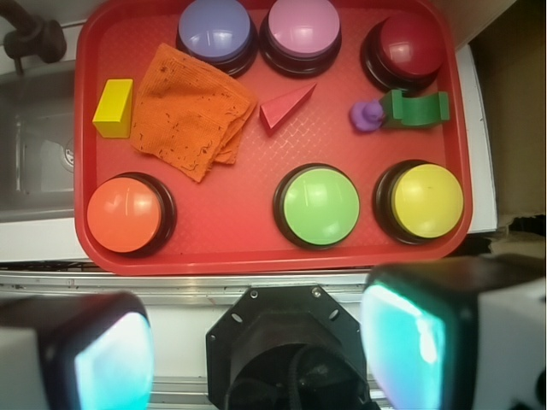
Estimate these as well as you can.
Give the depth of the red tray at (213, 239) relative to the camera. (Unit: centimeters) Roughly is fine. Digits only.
29
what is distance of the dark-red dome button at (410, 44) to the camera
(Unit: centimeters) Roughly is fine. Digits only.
26
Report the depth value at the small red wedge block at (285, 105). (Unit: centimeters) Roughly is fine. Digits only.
27
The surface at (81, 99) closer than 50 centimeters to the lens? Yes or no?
Yes
